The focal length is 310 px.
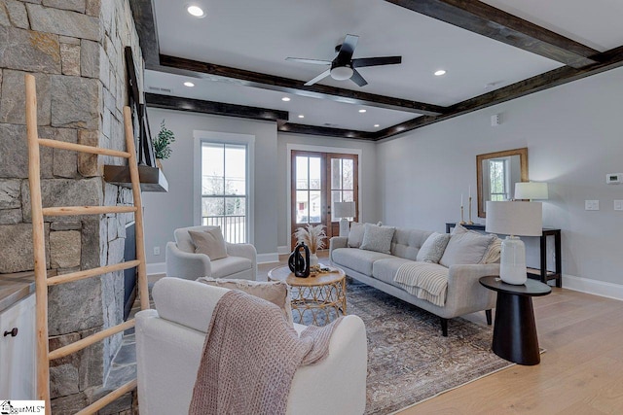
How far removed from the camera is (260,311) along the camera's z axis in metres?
1.06

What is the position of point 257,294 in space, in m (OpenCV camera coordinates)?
(-0.24, 0.38, 1.33)

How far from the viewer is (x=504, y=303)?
7.50 feet

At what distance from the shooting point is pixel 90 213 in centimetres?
138

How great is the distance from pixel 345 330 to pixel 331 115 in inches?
211

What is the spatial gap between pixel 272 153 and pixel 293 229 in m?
1.84

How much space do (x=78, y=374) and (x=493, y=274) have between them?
2973mm

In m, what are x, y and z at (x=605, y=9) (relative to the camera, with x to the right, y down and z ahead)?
(2.60, -1.75, 2.70)

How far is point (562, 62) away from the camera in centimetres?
351

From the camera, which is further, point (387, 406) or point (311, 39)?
point (311, 39)

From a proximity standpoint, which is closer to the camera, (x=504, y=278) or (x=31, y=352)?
(x=31, y=352)

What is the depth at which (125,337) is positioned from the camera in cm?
213

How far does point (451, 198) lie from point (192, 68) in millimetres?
4733

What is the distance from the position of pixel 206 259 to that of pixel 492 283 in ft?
8.50

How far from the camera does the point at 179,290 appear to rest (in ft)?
4.11

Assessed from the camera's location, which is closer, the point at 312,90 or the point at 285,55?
the point at 285,55

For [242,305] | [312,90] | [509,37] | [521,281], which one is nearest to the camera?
[242,305]

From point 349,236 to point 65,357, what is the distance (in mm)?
3568

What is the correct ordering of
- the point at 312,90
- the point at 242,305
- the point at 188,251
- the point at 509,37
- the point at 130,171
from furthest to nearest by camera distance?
the point at 312,90, the point at 188,251, the point at 509,37, the point at 130,171, the point at 242,305

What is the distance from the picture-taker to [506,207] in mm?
2285

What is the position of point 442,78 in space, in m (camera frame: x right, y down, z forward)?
(1.81, -1.79, 4.22)

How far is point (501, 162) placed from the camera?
15.6 ft

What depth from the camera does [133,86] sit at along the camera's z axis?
2.42 m
